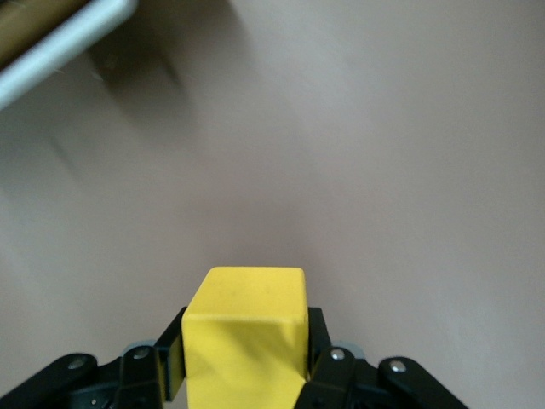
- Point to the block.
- (245, 336)
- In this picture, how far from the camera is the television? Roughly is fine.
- There isn't a television in this view.
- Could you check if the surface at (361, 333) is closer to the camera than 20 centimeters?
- No.
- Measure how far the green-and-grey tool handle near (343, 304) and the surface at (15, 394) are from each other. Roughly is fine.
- I'd need a view that shows the green-and-grey tool handle, and this one doesn't.
